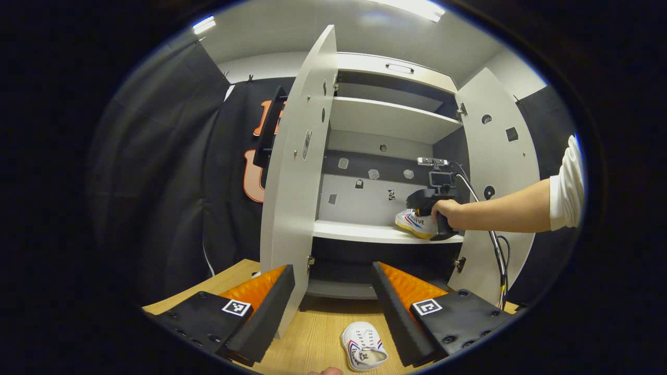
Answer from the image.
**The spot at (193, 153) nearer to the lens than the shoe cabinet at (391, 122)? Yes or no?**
No.

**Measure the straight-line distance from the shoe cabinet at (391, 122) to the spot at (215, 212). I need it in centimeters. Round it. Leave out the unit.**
96

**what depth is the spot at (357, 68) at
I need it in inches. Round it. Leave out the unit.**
18

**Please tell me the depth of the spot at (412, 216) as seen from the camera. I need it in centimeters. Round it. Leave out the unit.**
42

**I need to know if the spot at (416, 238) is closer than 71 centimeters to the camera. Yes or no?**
Yes.

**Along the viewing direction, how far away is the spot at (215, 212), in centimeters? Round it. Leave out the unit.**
74

